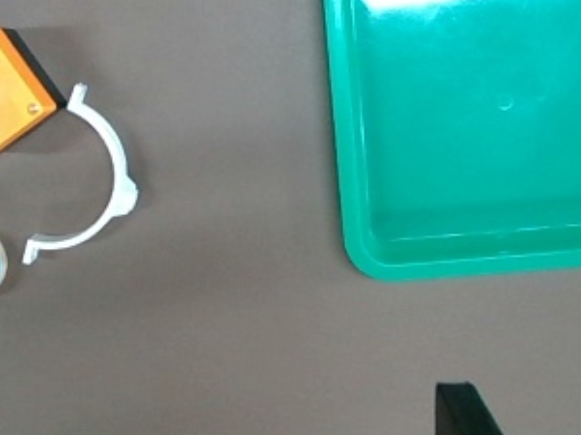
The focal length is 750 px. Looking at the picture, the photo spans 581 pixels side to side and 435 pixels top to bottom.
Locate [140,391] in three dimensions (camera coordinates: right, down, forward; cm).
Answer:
(-12.7, 14.5, 64.6)

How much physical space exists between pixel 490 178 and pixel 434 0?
14.8cm

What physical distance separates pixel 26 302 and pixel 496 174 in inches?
15.73

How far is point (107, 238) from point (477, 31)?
0.34 m

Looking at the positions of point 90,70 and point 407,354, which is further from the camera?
point 407,354

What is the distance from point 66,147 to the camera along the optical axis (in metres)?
0.60

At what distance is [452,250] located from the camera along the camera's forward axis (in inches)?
23.72

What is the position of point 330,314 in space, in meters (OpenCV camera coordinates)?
(0.032, 0.078, 0.630)

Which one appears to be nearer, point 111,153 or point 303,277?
point 111,153

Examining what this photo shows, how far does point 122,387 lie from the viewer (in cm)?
64.6

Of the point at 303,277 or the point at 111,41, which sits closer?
the point at 111,41

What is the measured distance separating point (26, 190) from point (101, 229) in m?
0.07

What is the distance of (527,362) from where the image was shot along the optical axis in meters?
0.64

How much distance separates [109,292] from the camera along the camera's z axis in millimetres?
627

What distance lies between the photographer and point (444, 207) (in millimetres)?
609

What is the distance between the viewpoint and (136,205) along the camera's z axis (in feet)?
2.00

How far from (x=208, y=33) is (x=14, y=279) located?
26.0cm

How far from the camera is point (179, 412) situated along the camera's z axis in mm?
650

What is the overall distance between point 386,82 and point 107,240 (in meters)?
0.26

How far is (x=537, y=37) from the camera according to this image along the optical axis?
1.897 ft

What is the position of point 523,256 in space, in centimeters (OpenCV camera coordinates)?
(18.0, 2.8, 59.4)
